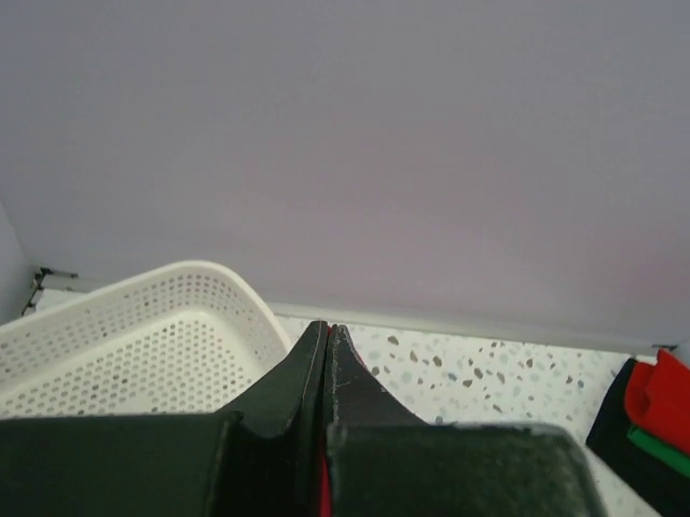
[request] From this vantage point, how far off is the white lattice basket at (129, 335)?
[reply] about 0.553 m
